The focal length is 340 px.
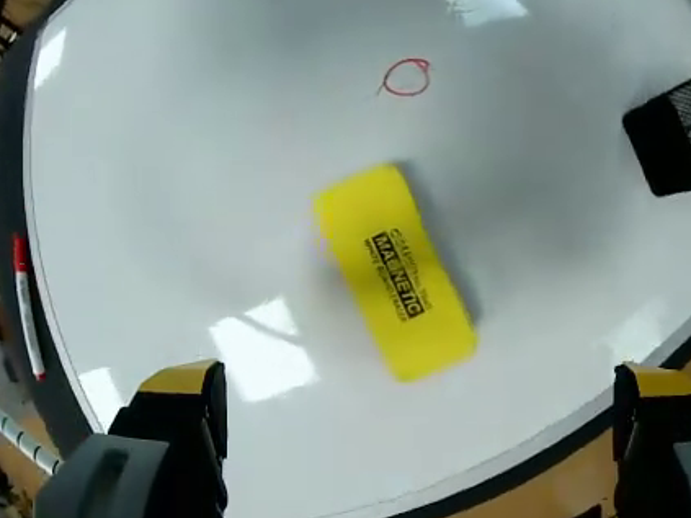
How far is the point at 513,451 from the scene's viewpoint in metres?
0.192

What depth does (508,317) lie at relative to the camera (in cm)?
19.1

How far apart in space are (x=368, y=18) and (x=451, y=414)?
268 millimetres

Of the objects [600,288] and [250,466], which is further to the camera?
[250,466]

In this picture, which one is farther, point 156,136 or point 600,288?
point 156,136

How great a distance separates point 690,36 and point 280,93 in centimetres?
42.0

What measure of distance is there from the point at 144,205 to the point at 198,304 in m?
0.079

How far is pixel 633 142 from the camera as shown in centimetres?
17.6

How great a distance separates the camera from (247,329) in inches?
8.11

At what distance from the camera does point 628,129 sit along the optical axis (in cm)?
17.6

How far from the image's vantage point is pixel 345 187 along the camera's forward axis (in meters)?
0.173

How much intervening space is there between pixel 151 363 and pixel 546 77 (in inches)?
13.62

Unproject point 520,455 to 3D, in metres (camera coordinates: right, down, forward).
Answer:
(0.113, 0.144, 0.192)

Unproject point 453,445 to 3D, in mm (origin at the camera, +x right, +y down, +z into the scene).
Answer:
(63, 125, 196)

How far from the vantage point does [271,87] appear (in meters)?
0.201

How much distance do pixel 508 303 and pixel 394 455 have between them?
124mm

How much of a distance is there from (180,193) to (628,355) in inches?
13.13

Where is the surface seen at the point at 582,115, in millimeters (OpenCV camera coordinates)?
(162, -99, 182)

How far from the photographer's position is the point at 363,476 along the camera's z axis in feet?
0.662

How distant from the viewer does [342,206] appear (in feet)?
0.567
